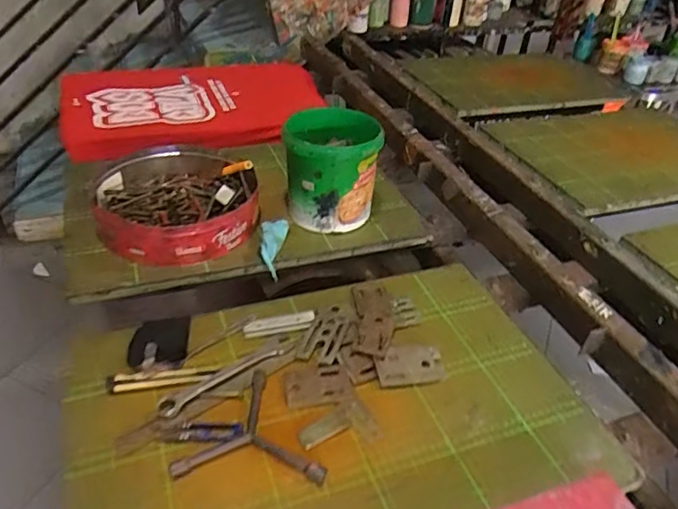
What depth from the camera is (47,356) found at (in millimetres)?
1880

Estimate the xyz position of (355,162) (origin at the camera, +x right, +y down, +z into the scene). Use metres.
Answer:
(0.025, -0.142, 0.850)

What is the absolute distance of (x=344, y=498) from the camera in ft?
1.87

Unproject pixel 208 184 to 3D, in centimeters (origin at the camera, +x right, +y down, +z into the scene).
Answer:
(-23.5, -12.6, 99.1)

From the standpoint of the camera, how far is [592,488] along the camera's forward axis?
0.57 m

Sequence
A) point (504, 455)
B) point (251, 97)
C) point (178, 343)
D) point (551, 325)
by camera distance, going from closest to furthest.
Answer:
point (504, 455)
point (178, 343)
point (251, 97)
point (551, 325)

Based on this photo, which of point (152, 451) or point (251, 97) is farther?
point (251, 97)

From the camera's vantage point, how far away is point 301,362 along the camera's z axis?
0.70 metres

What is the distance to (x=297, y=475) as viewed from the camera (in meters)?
0.58

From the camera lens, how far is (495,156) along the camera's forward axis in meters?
1.11

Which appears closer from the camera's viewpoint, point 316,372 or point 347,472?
point 347,472

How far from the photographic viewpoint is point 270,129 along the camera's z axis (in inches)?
48.56

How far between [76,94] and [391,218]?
0.78 m

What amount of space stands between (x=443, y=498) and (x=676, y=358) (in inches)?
17.55

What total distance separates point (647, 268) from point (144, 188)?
84.8 centimetres

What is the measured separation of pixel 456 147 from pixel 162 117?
66.7 cm

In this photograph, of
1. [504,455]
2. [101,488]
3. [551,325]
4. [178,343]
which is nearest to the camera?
[101,488]

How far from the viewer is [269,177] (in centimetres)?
104.9

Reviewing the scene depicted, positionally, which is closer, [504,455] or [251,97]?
[504,455]

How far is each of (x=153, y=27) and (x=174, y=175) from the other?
1.42 meters

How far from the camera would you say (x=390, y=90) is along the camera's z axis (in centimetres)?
138.6

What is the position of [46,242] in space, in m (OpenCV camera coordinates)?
(-1.189, -0.048, 2.234)

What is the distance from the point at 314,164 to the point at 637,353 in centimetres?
52.7
